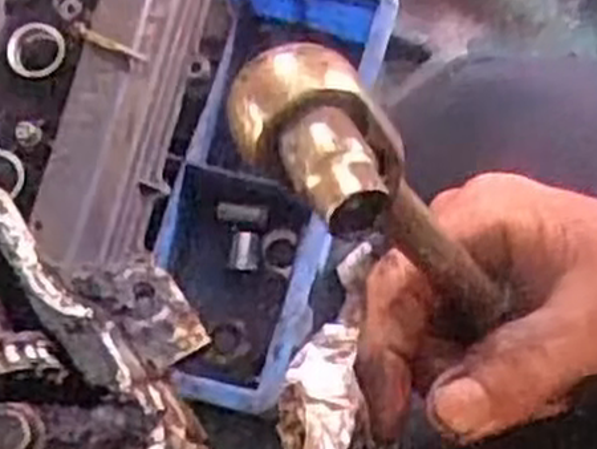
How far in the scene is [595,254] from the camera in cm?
29.2

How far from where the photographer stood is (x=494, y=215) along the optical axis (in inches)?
11.67

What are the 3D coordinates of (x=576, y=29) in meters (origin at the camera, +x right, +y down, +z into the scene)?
(0.229, -0.160, 0.851)

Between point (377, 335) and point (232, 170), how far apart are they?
0.483m

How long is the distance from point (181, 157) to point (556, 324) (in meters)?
0.481

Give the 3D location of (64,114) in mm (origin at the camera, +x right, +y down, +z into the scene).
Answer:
(-147, -70, 684)

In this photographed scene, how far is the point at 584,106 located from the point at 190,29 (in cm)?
33.5

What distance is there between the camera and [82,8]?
717mm

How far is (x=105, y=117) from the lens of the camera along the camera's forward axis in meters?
0.692

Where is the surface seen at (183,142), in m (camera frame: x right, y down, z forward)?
(-0.078, -0.057, 0.735)

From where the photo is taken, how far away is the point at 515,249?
29.6 cm

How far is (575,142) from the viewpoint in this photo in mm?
865

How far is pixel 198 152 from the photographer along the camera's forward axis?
0.748m

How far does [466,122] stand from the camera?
0.865m

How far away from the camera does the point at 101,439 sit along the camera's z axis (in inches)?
11.29
